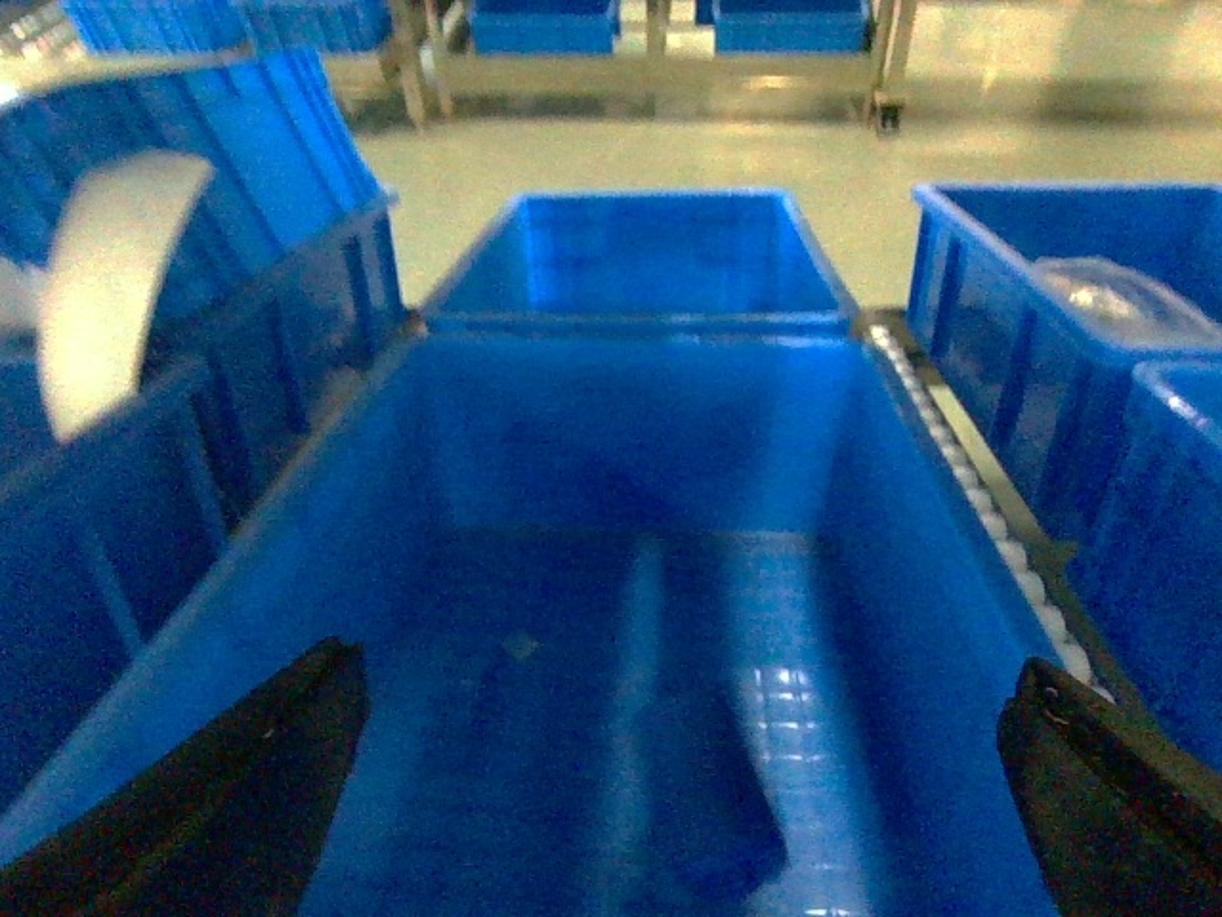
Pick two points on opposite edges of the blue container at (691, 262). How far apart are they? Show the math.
True span: about 32.0 cm
Edges: (461, 262), (829, 262)
Span in the image = 829 - 461 = 368 px
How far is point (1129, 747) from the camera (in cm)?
8.1
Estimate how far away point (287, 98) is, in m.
0.732
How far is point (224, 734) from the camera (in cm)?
8.0
